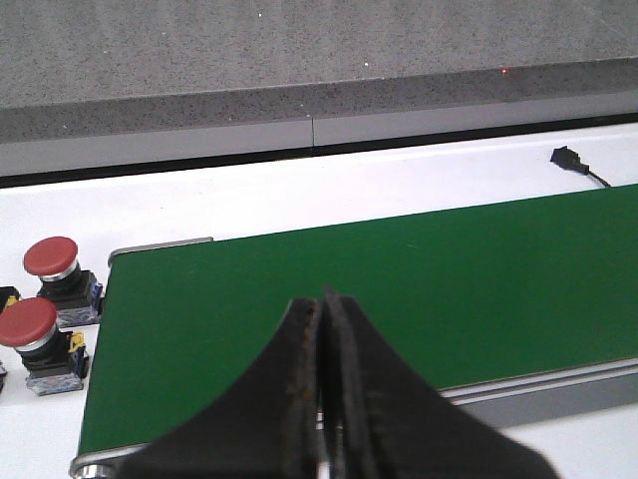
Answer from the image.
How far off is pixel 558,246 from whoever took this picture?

37.1 cm, roughly.

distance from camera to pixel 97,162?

Looks like 54.7 cm.

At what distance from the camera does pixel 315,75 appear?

51.9 cm or so.

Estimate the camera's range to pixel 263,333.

Its depth is about 32.2 cm.

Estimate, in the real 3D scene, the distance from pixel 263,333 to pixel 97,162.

It comes to 33.7 cm.

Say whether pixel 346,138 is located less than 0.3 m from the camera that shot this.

No

